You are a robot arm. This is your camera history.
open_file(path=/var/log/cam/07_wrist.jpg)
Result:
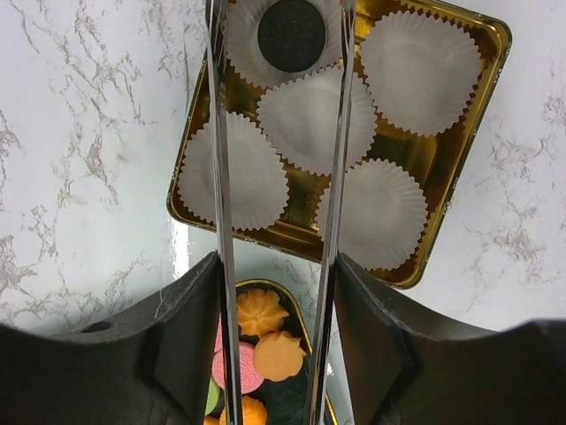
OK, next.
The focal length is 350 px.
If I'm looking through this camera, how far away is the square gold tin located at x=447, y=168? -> about 0.221 meters
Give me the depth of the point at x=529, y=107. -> about 0.253 meters
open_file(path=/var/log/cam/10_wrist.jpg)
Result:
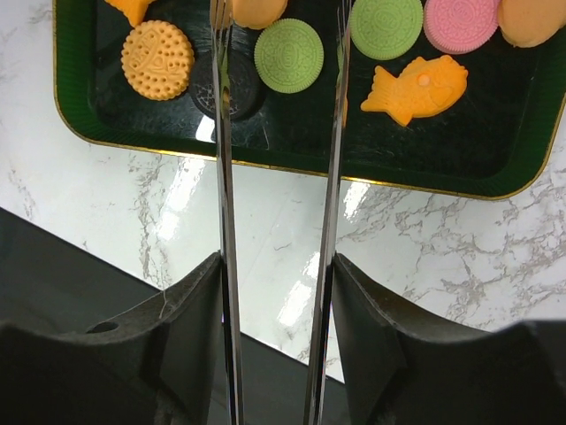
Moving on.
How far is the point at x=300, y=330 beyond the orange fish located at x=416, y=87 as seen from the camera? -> about 0.063 meters
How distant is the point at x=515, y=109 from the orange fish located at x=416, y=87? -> about 0.070 meters
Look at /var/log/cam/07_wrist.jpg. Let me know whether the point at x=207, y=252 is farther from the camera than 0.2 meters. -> yes
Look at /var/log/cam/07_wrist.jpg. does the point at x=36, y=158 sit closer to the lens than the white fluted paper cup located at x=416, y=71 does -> no
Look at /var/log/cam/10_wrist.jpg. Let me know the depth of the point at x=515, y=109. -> about 0.219 meters
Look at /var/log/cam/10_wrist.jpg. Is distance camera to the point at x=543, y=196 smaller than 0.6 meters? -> yes
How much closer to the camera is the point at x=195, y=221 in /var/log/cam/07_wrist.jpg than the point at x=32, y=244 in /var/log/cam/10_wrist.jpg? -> 0.046 meters
